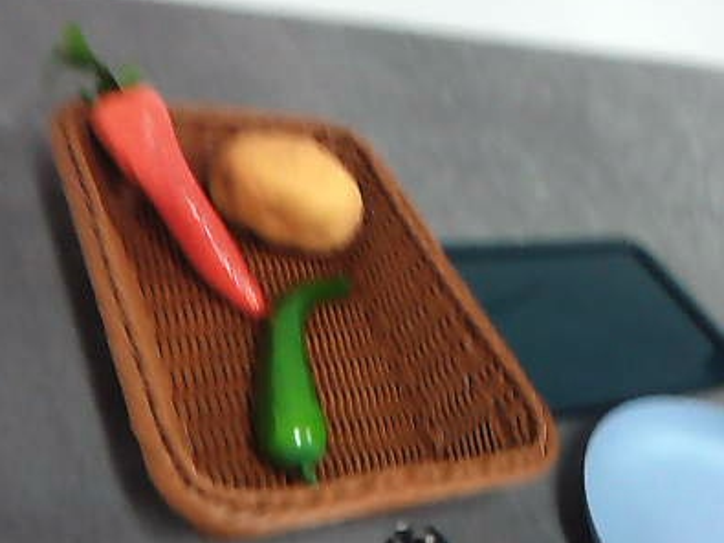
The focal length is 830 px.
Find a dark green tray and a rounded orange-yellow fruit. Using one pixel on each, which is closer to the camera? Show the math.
Dark green tray: at (587, 314), depth ≈ 58.9 cm
Rounded orange-yellow fruit: at (288, 191), depth ≈ 46.4 cm
Compare the depths: 46.4 < 58.9
Closer: rounded orange-yellow fruit
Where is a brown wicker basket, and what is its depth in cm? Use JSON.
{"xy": [149, 389], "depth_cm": 33.8}
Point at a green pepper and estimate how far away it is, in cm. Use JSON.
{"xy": [288, 382], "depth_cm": 39.6}
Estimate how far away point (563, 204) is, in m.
0.69
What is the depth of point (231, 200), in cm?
47.1
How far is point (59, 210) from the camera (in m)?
0.47
